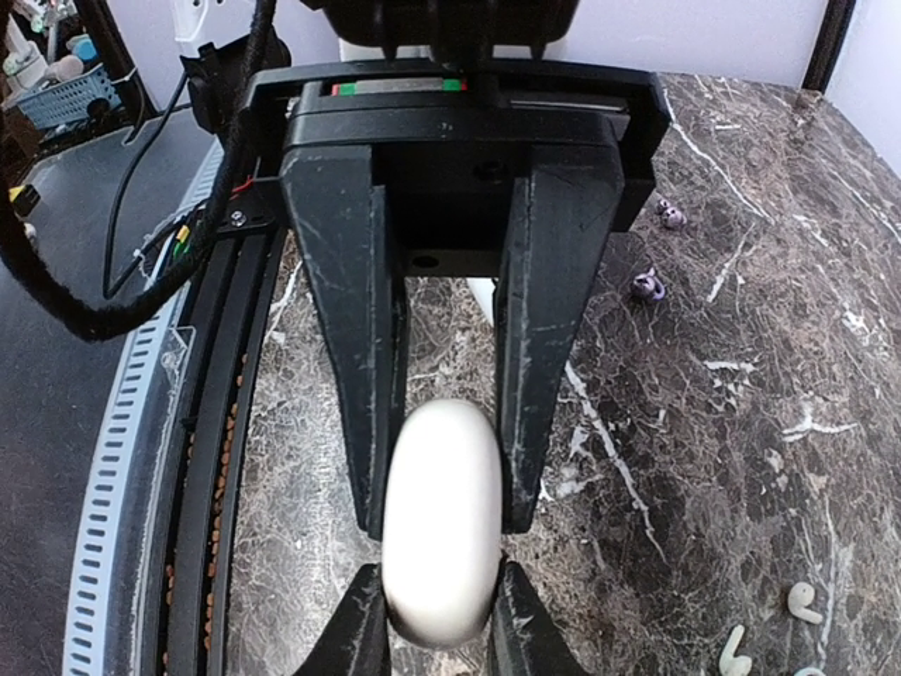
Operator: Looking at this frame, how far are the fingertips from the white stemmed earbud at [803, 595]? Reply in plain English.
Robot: Around 0.237 m to the white stemmed earbud at [803, 595].
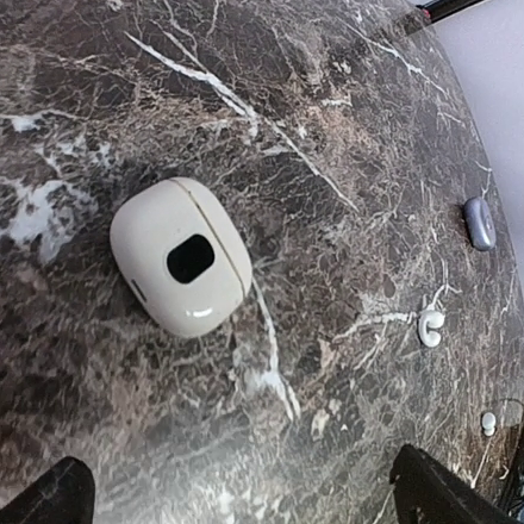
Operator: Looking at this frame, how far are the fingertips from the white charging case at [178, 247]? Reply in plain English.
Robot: Around 0.073 m to the white charging case at [178, 247].
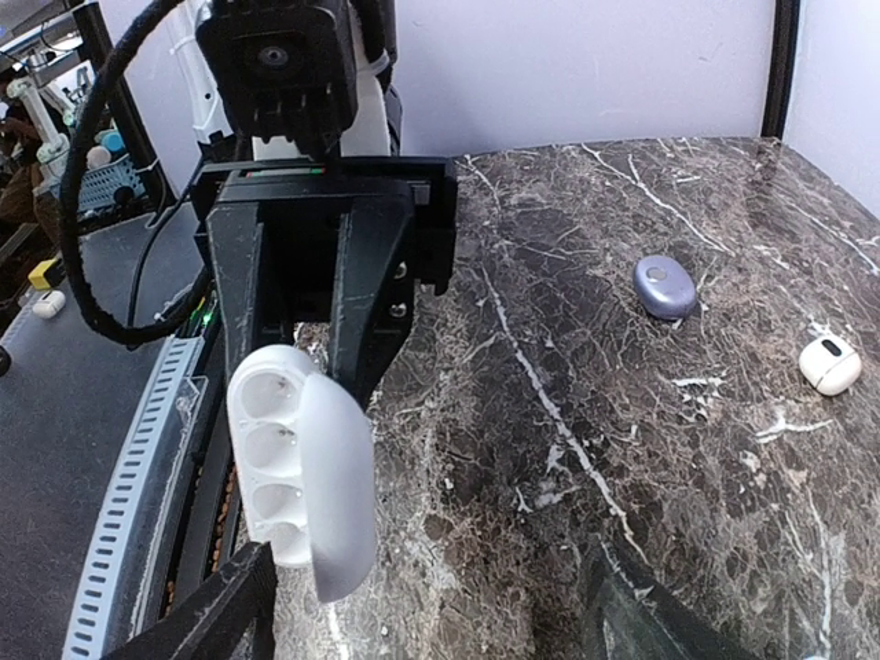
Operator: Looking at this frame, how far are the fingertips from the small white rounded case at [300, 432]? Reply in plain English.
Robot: Around 0.042 m to the small white rounded case at [300, 432].
